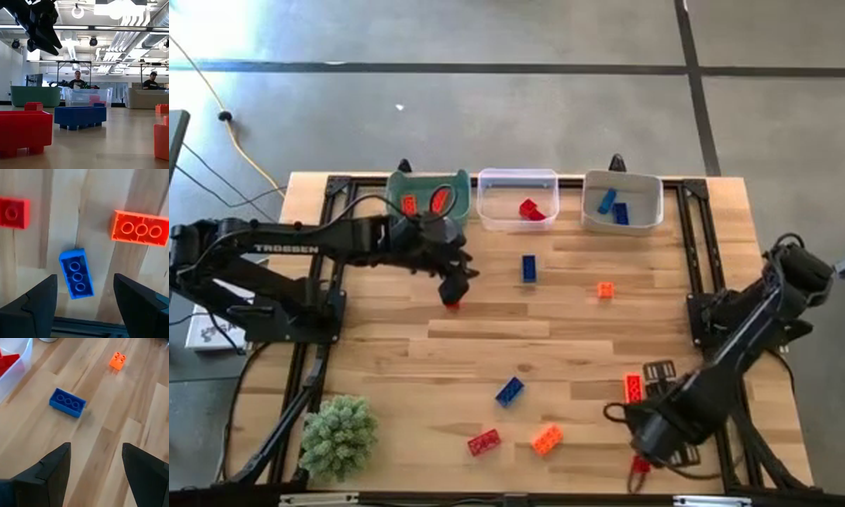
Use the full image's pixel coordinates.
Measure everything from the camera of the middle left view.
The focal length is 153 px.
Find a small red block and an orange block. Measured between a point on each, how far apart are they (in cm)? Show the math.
Small red block: at (12, 213), depth ≈ 17.0 cm
Orange block: at (142, 228), depth ≈ 16.9 cm
Gap in the image plane ≈ 14.7 cm
Depth gap = 17.0 - 16.9 = 0.1 cm
Total distance = √(gap in the image plane² + depth gap²) = √(14.7² + 0.1²) = 14.7 cm
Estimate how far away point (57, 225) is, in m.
0.195
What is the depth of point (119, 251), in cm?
20.7
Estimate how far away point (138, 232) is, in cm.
17.1
